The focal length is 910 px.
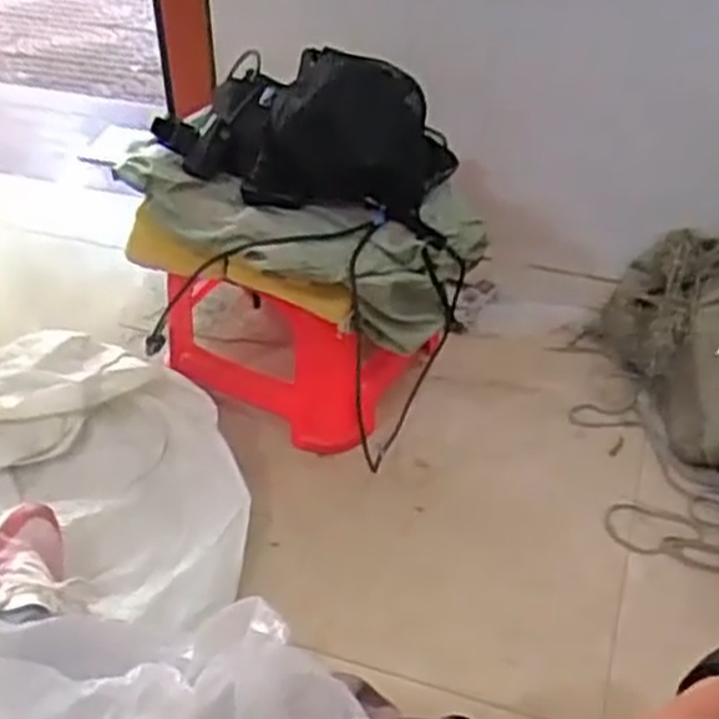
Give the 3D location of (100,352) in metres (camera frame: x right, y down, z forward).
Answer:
(-0.348, -0.010, 1.212)

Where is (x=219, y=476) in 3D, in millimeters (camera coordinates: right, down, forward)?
(-166, 139, 1068)

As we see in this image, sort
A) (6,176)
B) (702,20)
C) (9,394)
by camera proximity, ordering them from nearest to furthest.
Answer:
(9,394), (702,20), (6,176)

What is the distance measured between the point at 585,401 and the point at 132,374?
0.620 m

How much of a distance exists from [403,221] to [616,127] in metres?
0.537

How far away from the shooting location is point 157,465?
3.606 ft

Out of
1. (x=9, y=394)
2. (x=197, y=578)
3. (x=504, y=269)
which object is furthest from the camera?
(x=504, y=269)

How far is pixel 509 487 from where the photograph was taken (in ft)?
3.736

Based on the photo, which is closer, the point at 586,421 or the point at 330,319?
the point at 330,319

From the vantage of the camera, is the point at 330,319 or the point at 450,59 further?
the point at 450,59

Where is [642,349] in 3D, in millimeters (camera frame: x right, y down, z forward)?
(394, -12, 1303)

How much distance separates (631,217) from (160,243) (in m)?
0.850

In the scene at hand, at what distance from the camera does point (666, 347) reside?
4.073 ft

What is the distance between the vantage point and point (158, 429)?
3.678ft

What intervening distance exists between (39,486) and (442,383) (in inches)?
22.19

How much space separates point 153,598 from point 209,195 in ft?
1.465

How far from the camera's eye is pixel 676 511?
1.127m

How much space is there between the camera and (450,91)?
129.9cm

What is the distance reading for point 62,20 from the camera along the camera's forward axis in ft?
7.727

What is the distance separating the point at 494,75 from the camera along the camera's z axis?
1291mm

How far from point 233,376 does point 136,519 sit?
235 millimetres

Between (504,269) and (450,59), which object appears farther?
(504,269)

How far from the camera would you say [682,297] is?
1.274m
